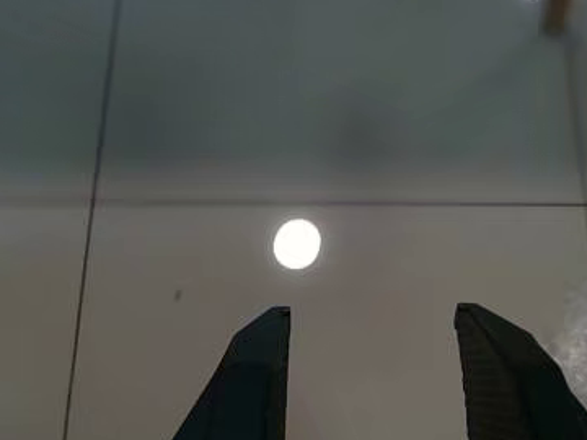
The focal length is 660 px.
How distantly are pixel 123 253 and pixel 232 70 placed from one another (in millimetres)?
275

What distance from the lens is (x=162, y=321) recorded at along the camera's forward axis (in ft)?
2.396

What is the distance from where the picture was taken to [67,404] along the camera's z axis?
69.8cm

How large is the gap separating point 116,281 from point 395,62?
443 millimetres

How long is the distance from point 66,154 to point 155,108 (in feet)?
0.407

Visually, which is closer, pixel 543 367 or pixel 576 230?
pixel 543 367

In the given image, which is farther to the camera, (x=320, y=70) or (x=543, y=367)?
(x=320, y=70)

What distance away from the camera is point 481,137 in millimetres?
826

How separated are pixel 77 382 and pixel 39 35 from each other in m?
0.466

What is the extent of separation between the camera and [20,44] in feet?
2.905

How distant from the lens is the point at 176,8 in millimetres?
898

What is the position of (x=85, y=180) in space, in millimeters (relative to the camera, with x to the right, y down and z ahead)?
(-253, -49, 816)

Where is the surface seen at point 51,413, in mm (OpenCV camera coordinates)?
(-254, 203, 697)

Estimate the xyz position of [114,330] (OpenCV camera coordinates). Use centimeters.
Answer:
(-19.6, 12.0, 73.1)

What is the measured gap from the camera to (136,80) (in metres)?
0.863

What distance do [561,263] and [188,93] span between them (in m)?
0.496

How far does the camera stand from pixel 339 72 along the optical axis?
861mm

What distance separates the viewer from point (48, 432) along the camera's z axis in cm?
69.0

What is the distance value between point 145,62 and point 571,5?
1.851 ft

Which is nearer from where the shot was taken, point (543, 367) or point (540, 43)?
point (543, 367)

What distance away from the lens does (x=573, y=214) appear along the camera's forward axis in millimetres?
774
